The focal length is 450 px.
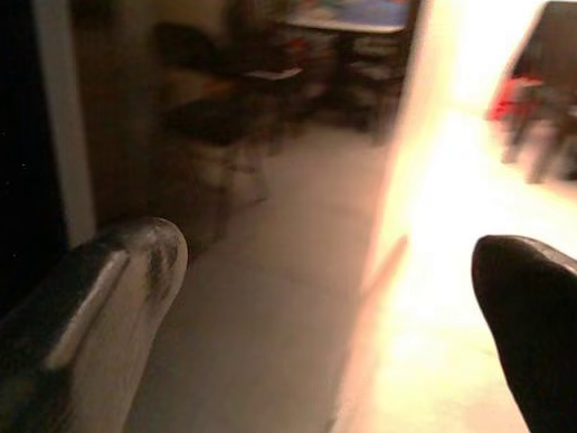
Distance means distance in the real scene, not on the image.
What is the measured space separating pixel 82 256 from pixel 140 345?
2.0 cm

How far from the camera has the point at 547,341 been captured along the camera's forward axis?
0.075m

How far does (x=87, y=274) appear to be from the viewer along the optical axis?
0.224 feet

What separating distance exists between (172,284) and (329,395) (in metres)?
0.679

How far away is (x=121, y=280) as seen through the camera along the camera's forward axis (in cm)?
7.1

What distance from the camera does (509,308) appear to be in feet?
0.284

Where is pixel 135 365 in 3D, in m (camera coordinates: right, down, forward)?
(-0.026, 0.026, 0.078)

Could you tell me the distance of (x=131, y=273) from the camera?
7.4cm

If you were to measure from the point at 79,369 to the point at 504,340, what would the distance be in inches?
2.97

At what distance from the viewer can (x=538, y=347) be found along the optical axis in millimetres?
78

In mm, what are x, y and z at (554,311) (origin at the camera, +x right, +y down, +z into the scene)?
(44, 16, 74)

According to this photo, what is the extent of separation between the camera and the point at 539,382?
77 millimetres

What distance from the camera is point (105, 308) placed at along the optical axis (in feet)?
0.217

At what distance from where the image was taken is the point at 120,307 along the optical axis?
0.070 m

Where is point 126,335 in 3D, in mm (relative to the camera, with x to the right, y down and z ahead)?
(-26, 19, 74)

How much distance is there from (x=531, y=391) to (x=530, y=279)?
2.0cm
